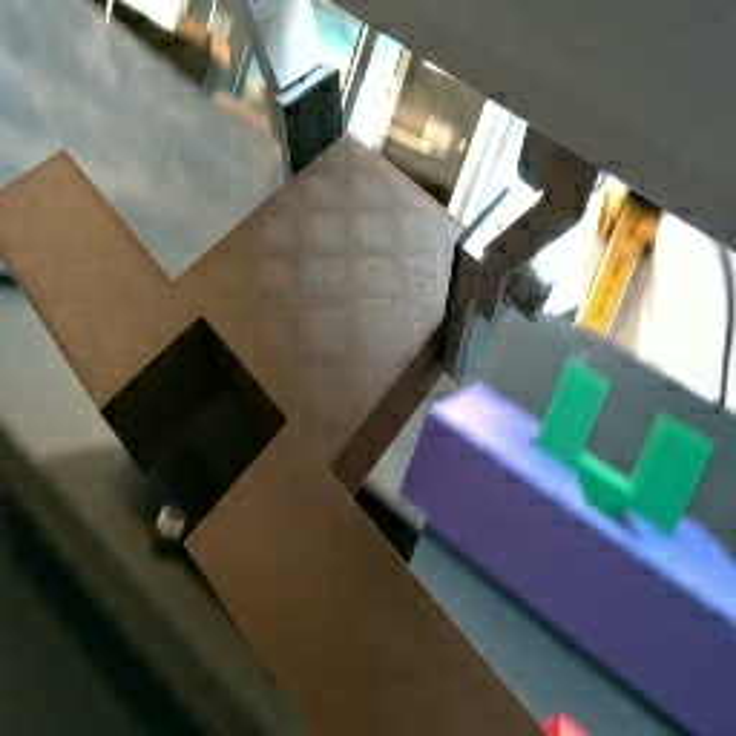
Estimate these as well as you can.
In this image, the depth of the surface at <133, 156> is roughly 380mm.
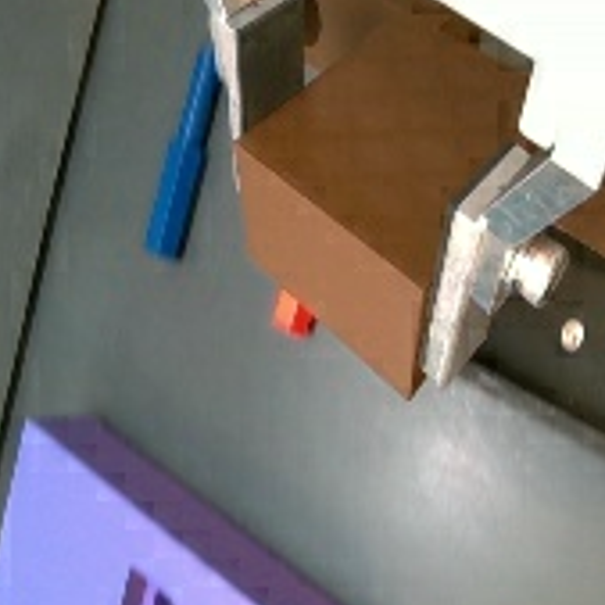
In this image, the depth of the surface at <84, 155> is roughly 410mm.
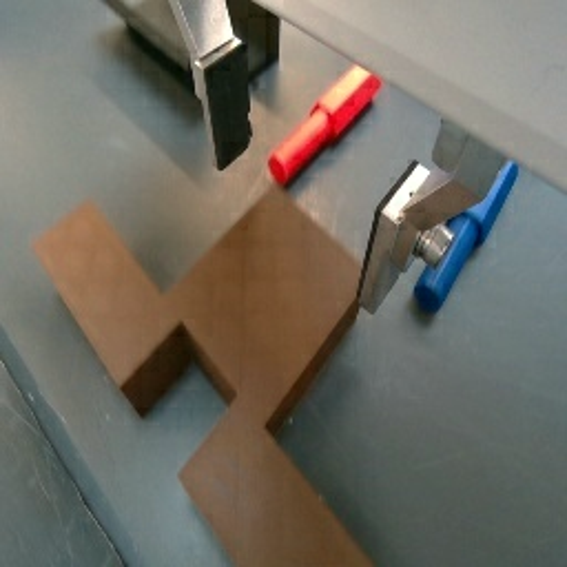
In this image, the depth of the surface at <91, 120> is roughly 235mm.
